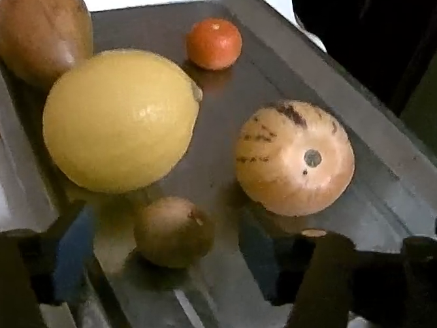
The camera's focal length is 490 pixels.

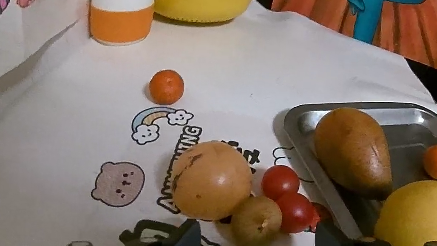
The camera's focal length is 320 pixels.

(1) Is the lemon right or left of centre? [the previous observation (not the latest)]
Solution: Left.
